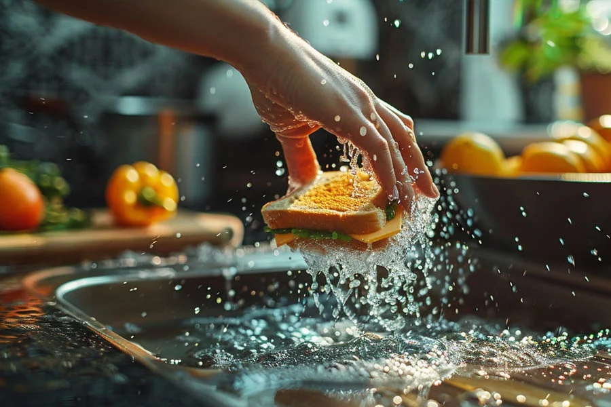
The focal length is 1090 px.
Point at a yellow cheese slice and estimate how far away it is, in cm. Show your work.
Position in the image: (361, 237)
Opposite edges: (275, 241), (400, 226)
Apparent size = √((400 − 275)² + (241 − 226)²) = 126 px
Actual size ≈ 9.2 cm
Distance = focal length × actual size ÷ apparent size = 1090 × 9.2 ÷ 126 = 79.6 cm
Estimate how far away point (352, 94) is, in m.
0.74
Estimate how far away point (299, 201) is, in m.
0.84
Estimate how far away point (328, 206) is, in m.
0.82
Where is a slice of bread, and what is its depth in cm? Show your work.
Position in the image: (330, 205)
Opposite edges: (261, 211), (386, 199)
Apparent size = √((386 − 261)² + (211 − 199)²) = 126 px
Actual size ≈ 9.4 cm
Distance = focal length × actual size ÷ apparent size = 1090 × 9.4 ÷ 126 = 81.3 cm
